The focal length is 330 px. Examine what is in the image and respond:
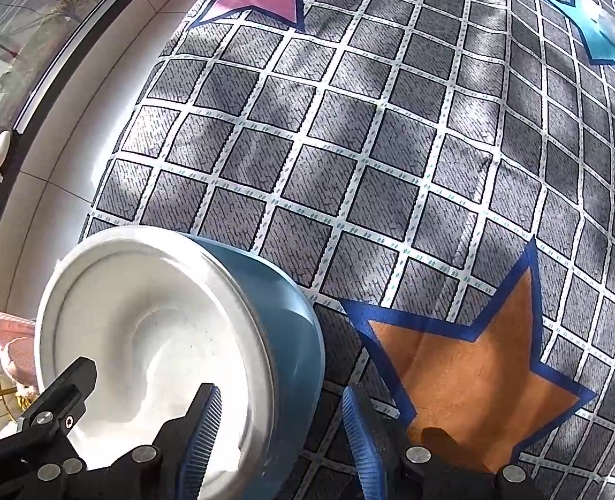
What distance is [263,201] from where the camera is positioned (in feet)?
0.62

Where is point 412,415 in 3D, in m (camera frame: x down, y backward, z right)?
(0.093, -0.167, 0.063)

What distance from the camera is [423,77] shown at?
193 millimetres

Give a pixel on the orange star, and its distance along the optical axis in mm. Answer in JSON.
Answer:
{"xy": [477, 369], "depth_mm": 168}

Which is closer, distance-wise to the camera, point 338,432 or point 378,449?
point 378,449

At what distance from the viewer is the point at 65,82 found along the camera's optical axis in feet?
2.23

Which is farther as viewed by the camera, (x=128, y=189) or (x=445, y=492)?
(x=128, y=189)

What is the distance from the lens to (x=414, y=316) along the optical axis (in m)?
0.18

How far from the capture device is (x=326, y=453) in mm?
165

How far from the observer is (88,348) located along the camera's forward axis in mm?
145

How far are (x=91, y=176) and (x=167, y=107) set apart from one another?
76.9 centimetres

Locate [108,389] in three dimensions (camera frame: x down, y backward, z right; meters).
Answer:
(0.074, -0.148, -0.111)

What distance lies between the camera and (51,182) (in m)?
0.79

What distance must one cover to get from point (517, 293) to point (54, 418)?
0.24 meters

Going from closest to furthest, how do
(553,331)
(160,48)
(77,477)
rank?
(77,477)
(553,331)
(160,48)

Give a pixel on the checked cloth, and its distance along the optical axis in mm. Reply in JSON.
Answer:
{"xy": [386, 155], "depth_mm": 188}

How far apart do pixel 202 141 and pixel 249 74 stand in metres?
0.06

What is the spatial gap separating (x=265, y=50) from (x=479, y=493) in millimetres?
261

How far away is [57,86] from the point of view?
2.169 ft
